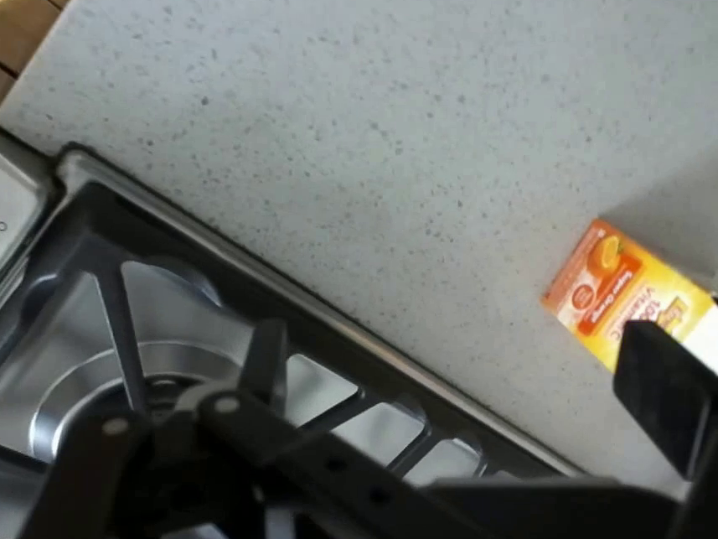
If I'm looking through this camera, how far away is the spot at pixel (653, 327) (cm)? ~15.1 centimetres
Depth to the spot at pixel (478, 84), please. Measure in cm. ~34.9 centimetres
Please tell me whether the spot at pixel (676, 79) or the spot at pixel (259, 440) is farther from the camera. the spot at pixel (676, 79)
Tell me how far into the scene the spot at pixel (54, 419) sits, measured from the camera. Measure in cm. ~38.5 centimetres
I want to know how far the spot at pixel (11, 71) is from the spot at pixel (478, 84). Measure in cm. ~27.3 centimetres
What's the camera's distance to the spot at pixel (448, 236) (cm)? ~38.8 centimetres
